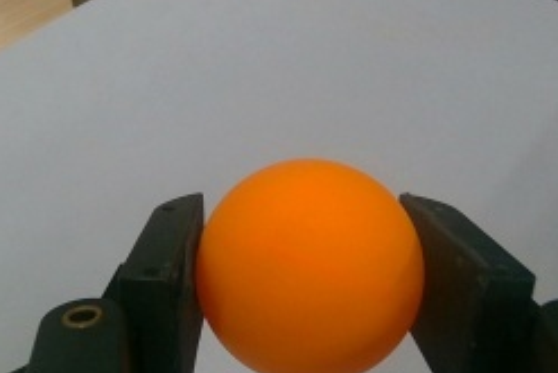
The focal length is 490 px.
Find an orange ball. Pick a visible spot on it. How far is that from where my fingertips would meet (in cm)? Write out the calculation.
Where the fingertips would meet: pixel (294, 237), depth ≈ 11.2 cm
Orange ball: pixel (308, 274), depth ≈ 8.1 cm
Forward = object depth - fingertip depth = 8.1 - 11.2 = -3.1 cm
Right of the fingertips ≈ 0.0 cm
Down from the fingertips ≈ 0.6 cm
Straight-line distance = sqrt(forward^2 + right^2 + down^2) = sqrt((-3.1)^2 + 0.0^2 + 0.6^2) = 3.2 cm
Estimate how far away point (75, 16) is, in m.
0.322
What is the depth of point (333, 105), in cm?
30.8
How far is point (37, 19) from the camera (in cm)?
34.9
